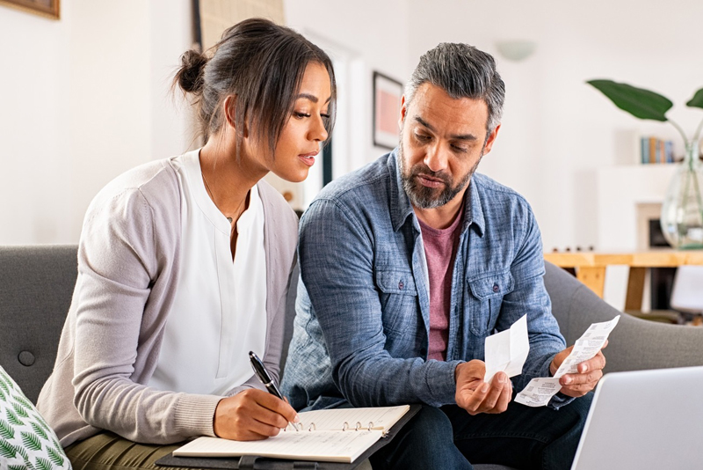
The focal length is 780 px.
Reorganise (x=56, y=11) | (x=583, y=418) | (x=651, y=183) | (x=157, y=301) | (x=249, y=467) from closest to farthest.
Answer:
1. (x=249, y=467)
2. (x=157, y=301)
3. (x=583, y=418)
4. (x=56, y=11)
5. (x=651, y=183)

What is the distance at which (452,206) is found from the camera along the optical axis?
1657 millimetres

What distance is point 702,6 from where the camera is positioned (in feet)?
18.9

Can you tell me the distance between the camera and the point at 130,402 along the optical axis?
1109 millimetres

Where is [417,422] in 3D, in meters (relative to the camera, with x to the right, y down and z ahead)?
(0.11, 0.30, 1.25)

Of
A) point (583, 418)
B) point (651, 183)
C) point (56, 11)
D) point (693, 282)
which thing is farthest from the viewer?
point (651, 183)

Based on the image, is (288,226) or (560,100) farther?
(560,100)

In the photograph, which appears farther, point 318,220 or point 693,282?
point 693,282

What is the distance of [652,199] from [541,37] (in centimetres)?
149

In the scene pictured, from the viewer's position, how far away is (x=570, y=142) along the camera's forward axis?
597 centimetres

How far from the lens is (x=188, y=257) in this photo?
1.29 m

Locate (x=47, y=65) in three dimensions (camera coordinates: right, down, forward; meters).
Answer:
(-1.17, -0.65, 3.02)

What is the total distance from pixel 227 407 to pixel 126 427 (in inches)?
6.6

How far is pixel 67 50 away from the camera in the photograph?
3.13 meters

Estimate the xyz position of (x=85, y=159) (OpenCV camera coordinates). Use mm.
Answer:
(-1071, -303, 3152)

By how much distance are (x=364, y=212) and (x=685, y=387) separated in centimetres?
70

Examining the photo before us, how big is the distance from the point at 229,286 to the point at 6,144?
185 cm

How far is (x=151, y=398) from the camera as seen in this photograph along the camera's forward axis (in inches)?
43.6

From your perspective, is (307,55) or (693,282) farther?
(693,282)

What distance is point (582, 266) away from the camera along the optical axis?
291 cm

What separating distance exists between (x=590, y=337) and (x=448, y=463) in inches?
11.6

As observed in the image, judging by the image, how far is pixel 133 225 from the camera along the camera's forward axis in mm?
1190

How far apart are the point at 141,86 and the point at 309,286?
195 cm
